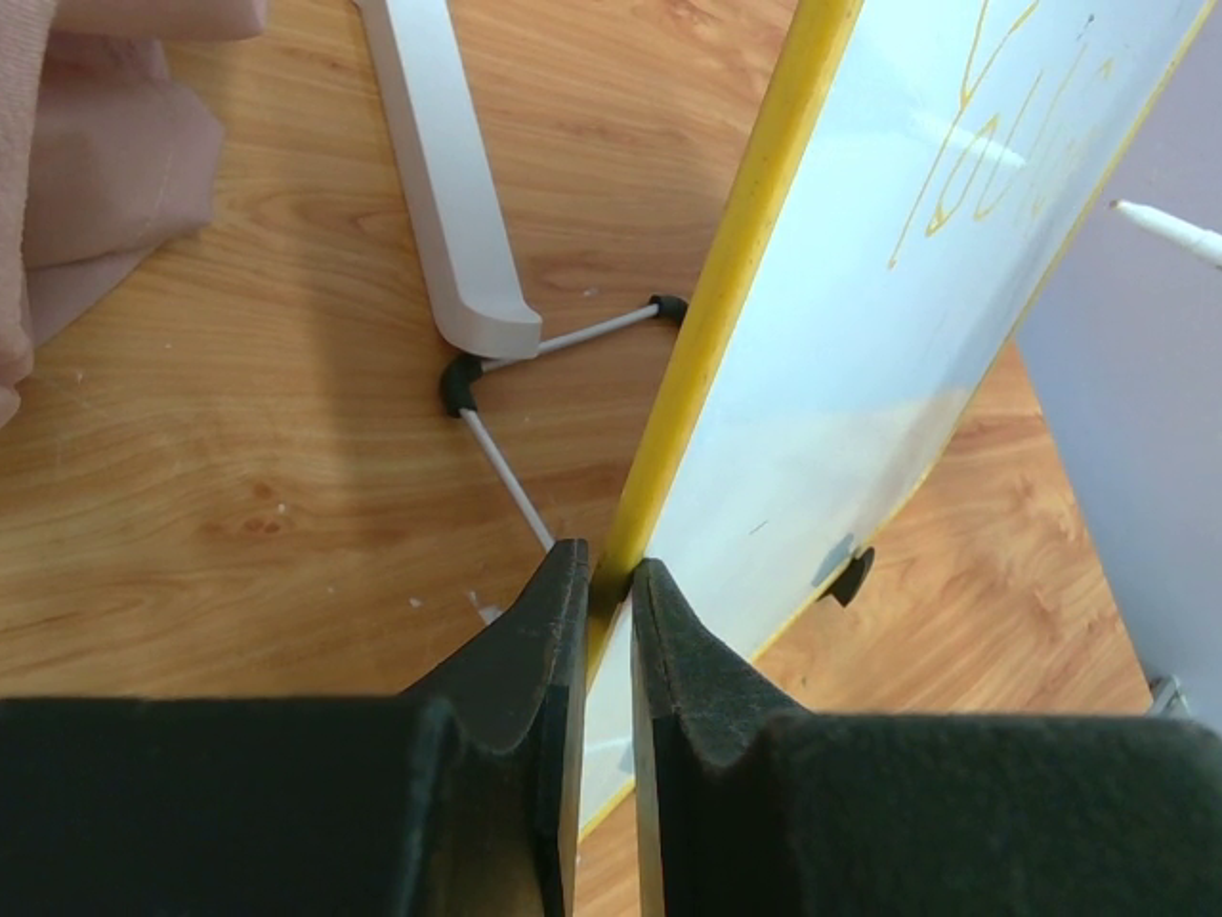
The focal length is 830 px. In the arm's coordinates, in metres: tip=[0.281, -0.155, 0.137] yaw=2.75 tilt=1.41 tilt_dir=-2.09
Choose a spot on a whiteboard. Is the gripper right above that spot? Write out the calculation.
Whiteboard: at (984, 100)
Going straight down, the gripper lands at: (610, 569)
Gap right in the image ≈ 0.031 m
Gap up in the image ≈ 0.083 m
Image right, in the arm's axes = (cos(yaw), sin(yaw)) = (cos(2.75), sin(2.75)) = (-0.924, 0.382)
Image up, in the arm's axes = (-sin(yaw), cos(yaw)) = (-0.382, -0.924)
Move = gap right · image right + gap up · image up = 0.031 · (-0.924, 0.382) + 0.083 · (-0.382, -0.924) = (-0.060, -0.065) m
Target = tip + move = (0.281, -0.155) + (-0.060, -0.065) = (0.221, -0.220) m
Distance to move = √((-0.060)² + (-0.065)²) = 0.088 m
Lined up (within 0.02 m)? 0.088 ≥ 0.02, so no
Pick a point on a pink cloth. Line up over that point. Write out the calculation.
Pink cloth: at (12, 113)
Going straight down, the gripper lands at: (610, 569)
Gap right in the image ≈ -0.105 m
Gap up in the image ≈ 0.040 m
Image right, in the arm's axes = (cos(yaw), sin(yaw)) = (cos(2.75), sin(2.75)) = (-0.924, 0.382)
Image up, in the arm's axes = (-sin(yaw), cos(yaw)) = (-0.382, -0.924)
Move = gap right · image right + gap up · image up = -0.105 · (-0.924, 0.382) + 0.040 · (-0.382, -0.924) = (0.082, -0.077) m
Target = tip + move = (0.281, -0.155) + (0.082, -0.077) = (0.363, -0.232) m
Distance to move = √(0.082² + (-0.077)²) = 0.112 m
Lined up to begin with (within 0.02 m)? 0.112 ≥ 0.02, so no
